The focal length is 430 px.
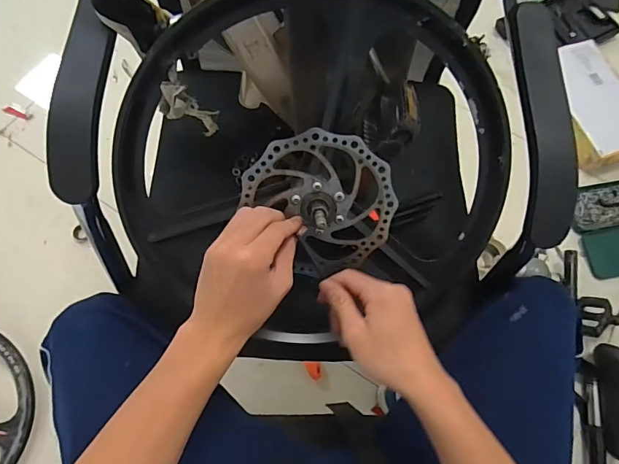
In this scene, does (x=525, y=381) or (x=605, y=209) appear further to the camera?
(x=605, y=209)

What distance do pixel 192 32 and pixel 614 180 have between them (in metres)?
1.201

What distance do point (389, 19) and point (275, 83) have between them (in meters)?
0.155

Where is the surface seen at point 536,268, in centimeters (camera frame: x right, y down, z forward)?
(53.3, 8.4, 101.4)

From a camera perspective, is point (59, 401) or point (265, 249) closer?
point (265, 249)

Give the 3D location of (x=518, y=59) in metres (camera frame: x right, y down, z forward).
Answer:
(0.235, -0.194, 0.478)

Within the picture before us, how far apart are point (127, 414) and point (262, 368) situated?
710 millimetres

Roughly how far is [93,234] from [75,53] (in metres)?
0.196

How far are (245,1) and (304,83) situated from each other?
0.375 ft

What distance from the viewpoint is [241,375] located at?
999mm

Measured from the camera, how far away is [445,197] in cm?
61.6

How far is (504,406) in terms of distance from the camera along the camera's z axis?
0.499 meters

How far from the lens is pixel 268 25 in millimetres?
453

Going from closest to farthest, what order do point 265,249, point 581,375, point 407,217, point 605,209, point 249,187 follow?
point 265,249
point 249,187
point 407,217
point 581,375
point 605,209

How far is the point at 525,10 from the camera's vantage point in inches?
19.04

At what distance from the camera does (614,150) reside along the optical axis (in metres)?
1.122

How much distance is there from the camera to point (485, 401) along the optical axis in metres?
0.509

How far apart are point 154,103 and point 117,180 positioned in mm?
89

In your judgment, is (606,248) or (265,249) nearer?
(265,249)

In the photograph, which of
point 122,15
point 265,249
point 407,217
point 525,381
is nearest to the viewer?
point 265,249

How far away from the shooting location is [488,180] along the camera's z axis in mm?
466

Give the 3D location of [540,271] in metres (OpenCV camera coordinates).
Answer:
(0.543, 0.093, 1.014)

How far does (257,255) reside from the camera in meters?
0.342
